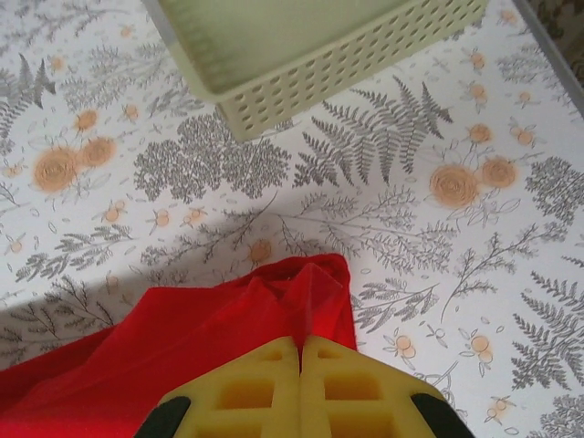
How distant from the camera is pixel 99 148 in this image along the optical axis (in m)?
0.34

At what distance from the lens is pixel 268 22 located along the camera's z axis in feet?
1.19

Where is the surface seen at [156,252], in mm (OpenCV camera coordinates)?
(-119, 29, 307)

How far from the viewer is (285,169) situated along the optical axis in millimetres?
320

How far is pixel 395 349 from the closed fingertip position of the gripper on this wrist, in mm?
206

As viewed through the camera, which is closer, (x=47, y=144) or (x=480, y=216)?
(x=480, y=216)

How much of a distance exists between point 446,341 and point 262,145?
0.23m

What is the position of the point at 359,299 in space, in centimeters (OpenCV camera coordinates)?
(5.2, 6.5, 28.5)

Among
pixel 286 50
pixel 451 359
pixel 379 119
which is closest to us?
pixel 451 359

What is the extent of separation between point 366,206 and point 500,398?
6.89 inches

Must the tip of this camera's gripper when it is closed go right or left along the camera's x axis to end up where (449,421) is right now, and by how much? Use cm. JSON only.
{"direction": "right", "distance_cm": 2.3}

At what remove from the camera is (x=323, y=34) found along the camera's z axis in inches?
13.93

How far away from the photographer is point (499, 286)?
281 mm

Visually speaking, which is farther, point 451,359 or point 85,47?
point 85,47

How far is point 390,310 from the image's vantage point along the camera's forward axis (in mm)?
281

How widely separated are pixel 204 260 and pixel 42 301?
14.4cm

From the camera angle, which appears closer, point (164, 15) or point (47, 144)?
point (164, 15)

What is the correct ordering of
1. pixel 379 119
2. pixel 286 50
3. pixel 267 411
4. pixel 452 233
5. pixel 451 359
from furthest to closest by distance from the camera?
pixel 286 50
pixel 379 119
pixel 452 233
pixel 451 359
pixel 267 411

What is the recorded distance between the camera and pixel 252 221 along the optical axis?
0.31 meters

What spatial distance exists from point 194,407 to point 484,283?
11.00 inches

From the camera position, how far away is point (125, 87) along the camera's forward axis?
356 millimetres

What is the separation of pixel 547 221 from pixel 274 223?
227mm

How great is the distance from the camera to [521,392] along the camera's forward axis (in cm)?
25.9

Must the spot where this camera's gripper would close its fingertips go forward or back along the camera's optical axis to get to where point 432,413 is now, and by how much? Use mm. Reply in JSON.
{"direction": "back", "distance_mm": 36}

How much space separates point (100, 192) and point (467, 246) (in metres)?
0.33

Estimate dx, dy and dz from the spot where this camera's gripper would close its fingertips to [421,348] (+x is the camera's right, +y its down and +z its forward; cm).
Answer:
(9.6, 6.4, 17.9)

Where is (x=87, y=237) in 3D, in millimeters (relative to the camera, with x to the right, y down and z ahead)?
(-185, 17, 314)
